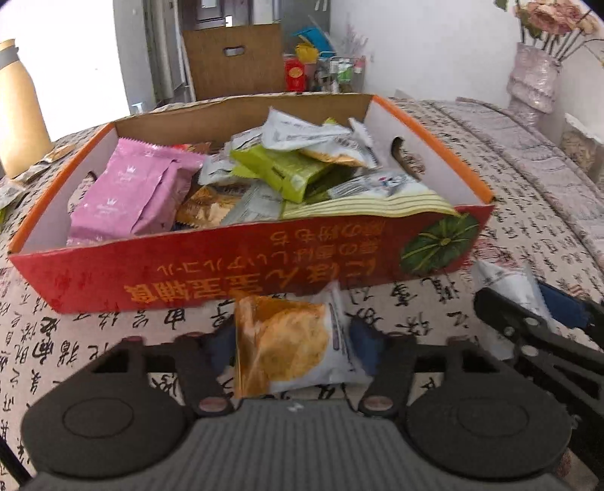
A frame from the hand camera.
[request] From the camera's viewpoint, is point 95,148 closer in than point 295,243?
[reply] No
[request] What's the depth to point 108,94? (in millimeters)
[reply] Approx. 1893 millimeters
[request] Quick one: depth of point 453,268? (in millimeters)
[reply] Approx. 191 millimeters
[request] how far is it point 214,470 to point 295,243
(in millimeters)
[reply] Approx. 113 millimeters
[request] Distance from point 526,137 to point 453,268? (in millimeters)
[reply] Approx. 509 millimeters
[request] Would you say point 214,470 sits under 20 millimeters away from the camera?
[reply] No
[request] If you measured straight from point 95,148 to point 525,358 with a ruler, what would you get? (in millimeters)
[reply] Approx. 373 millimeters
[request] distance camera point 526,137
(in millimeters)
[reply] Approx. 417 millimeters
